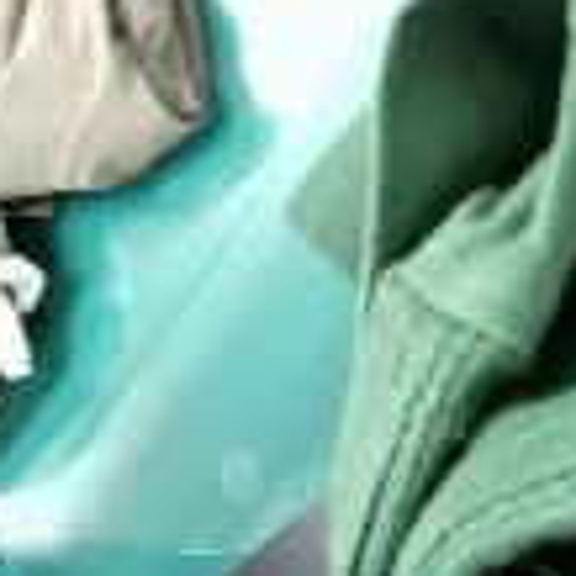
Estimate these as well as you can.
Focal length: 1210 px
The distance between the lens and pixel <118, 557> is 627 mm.
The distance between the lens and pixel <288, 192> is 593 mm.
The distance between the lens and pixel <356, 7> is 584 mm.
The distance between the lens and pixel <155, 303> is 643 mm.
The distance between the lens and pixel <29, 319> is 702 mm.
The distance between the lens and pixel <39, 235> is 714 mm.
